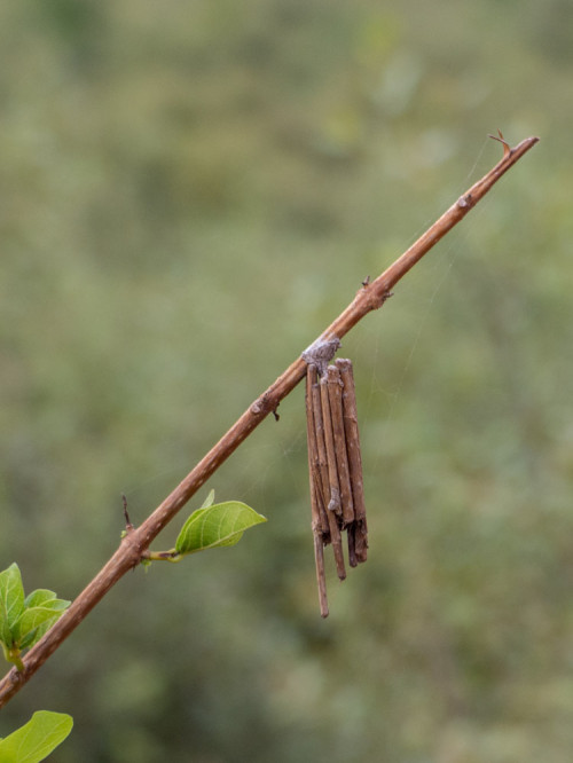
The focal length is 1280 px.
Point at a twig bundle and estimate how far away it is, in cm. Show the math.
Location: (334, 469)
Edge pixels: (327, 615), (329, 366)
Apparent span = sqrt((329 - 327)**2 + (615 - 366)**2) = 249 px
Actual span ~ 4.0 cm
Depth = focal length * actual span / apparent span = 1280 * 4.0 / 249 = 20.6 cm
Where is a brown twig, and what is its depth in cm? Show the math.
Location: (354, 463)
Edge pixels: (343, 358), (361, 559)
Apparent span = sqrt((361 - 343)**2 + (559 - 358)**2) = 202 px
Actual span ~ 3.2 cm
Depth = focal length * actual span / apparent span = 1280 * 3.2 / 202 = 20.3 cm
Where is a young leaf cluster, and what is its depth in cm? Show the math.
Location: (211, 528)
Edge pixels: (147, 559), (253, 509)
Apparent span = sqrt((253 - 147)**2 + (559 - 509)**2) = 117 px
Actual span ~ 1.9 cm
Depth = focal length * actual span / apparent span = 1280 * 1.9 / 117 = 20.8 cm
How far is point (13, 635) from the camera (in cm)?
20.5
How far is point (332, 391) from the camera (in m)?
0.203
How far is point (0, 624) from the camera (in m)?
0.206
